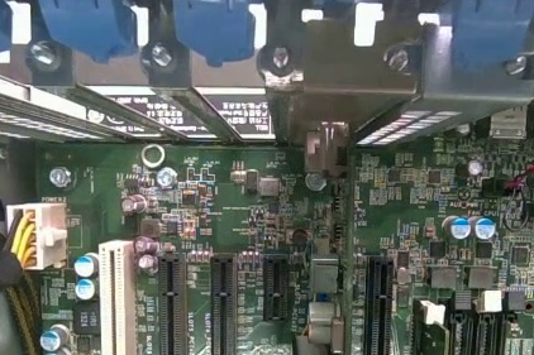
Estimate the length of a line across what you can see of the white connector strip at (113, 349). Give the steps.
True span ≈ 1.3 cm
Edge pixels: (101, 350), (136, 349)
Span in pixels = √((136 − 101)² + (350 − 349)²) = 35 px
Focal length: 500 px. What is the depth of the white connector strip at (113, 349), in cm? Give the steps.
Distance from the camera = focal length × true span ÷ span in pixels = 500 × 1.3 ÷ 35 = 18.6 cm
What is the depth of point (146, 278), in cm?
19.9
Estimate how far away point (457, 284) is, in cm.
20.2
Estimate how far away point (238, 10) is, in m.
0.075
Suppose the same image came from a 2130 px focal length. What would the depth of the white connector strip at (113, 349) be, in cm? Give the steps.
Distance from the camera = focal length × true span ÷ span in pixels = 2130 × 1.3 ÷ 35 = 79.1 cm
